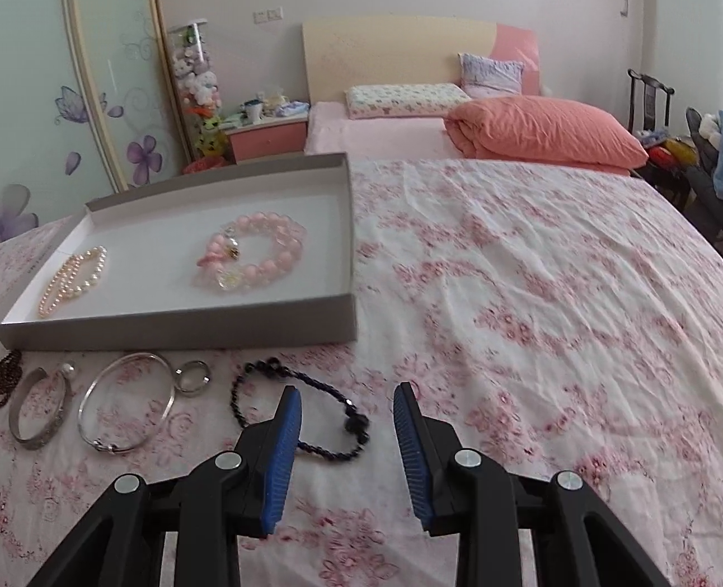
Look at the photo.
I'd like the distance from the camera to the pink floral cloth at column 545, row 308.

19.5 cm

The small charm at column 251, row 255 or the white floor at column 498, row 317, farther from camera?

the small charm

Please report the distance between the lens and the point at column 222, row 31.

153.0 cm

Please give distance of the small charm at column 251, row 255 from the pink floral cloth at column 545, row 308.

20.4 cm

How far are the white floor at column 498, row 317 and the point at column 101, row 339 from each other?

24.8 cm

